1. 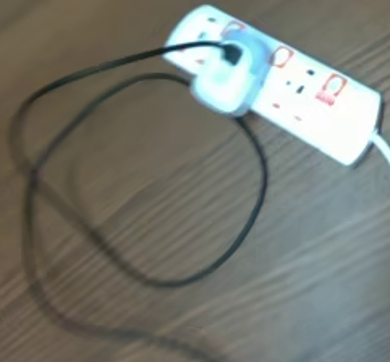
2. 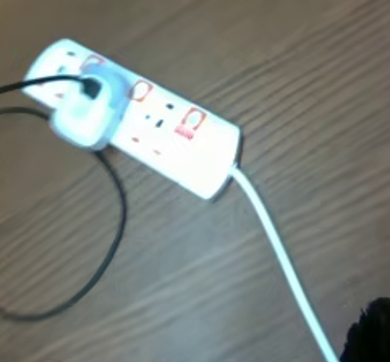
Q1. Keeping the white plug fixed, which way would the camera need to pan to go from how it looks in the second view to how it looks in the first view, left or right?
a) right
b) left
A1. b

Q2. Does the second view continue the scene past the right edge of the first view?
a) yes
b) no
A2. a

